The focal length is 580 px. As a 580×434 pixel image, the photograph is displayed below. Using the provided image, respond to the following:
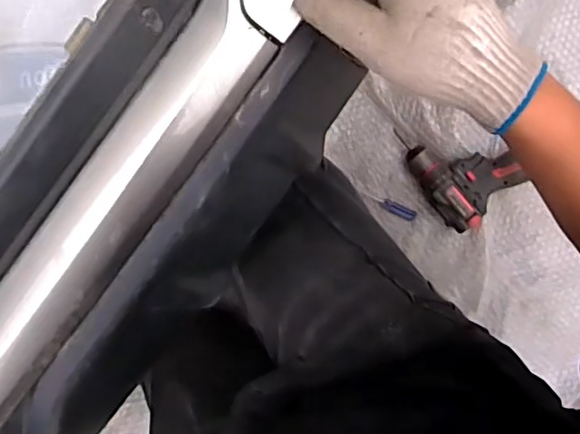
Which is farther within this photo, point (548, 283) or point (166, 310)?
point (548, 283)

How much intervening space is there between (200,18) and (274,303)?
304 mm

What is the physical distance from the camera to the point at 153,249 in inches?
14.84

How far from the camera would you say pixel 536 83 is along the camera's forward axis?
29.6cm

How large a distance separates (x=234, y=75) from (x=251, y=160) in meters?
0.057

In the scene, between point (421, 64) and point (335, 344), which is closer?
point (421, 64)

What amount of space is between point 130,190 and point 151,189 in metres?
0.011

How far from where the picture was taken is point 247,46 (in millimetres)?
347

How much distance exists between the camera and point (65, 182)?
0.353 metres

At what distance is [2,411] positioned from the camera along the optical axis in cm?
39.5

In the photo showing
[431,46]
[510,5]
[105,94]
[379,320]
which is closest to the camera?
[431,46]

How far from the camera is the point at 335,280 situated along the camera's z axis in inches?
21.58

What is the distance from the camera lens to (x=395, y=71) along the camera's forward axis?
0.304 m

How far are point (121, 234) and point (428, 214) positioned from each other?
0.564 meters

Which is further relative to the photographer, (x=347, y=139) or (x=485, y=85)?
(x=347, y=139)

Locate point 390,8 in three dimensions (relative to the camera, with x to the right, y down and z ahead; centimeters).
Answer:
(5.3, -10.9, 29.7)

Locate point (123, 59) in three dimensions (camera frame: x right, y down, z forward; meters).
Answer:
(-0.086, -0.085, 0.331)

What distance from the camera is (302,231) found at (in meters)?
0.559

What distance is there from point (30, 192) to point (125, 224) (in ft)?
0.170

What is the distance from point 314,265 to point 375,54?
28.1 centimetres

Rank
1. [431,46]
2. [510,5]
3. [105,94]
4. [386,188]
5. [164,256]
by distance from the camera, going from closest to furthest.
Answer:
[431,46] < [105,94] < [164,256] < [510,5] < [386,188]

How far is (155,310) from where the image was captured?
0.400 meters

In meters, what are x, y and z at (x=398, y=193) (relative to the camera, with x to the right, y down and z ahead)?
(0.164, -0.035, 0.850)
